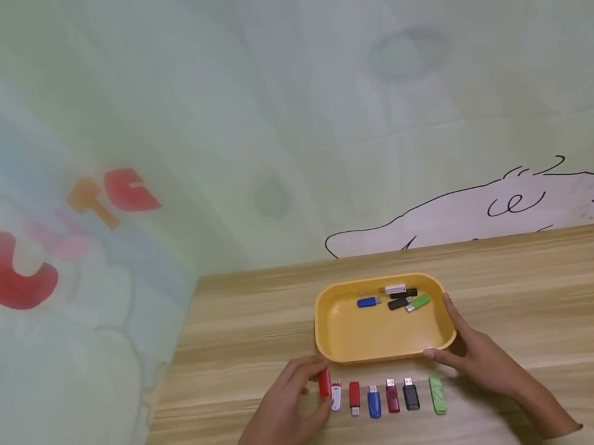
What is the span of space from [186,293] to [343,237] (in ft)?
1.208

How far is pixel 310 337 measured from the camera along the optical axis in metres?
0.592

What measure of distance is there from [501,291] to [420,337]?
19.6 centimetres

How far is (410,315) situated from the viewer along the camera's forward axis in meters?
0.568

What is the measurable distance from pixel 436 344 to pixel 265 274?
0.393 m

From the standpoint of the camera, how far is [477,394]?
447mm

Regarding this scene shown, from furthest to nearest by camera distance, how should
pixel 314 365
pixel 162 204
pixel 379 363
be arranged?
pixel 162 204 → pixel 379 363 → pixel 314 365

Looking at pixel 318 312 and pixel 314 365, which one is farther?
pixel 318 312

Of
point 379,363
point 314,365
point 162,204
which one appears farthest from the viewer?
point 162,204

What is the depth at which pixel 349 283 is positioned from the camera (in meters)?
0.612

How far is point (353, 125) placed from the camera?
45.6 centimetres

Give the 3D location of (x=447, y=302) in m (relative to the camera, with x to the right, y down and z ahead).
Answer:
(0.263, 0.157, 0.498)

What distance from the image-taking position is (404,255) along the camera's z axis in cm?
67.2

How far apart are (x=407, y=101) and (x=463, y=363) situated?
1.446 ft

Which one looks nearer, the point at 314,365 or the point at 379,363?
the point at 314,365

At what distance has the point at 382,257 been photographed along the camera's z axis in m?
0.682

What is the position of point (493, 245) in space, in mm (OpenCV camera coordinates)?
(438, 57, 619)

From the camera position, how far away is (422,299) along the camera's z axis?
579 mm

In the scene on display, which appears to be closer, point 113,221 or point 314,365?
point 314,365

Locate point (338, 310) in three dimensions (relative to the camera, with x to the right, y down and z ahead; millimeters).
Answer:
(85, 199, 614)

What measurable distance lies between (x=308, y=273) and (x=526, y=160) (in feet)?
1.645

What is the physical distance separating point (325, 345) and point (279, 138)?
0.401m

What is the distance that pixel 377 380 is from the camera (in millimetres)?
504
